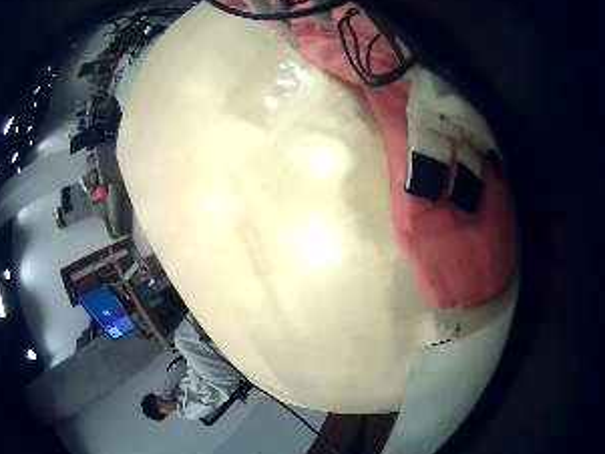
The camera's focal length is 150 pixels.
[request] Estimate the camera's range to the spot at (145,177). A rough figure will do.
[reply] ~0.14 m
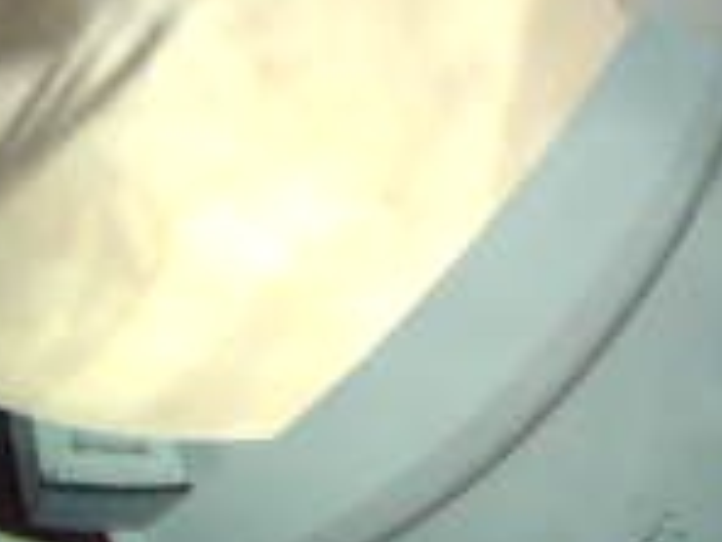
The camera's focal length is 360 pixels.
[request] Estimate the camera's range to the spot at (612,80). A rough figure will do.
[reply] ~0.66 m
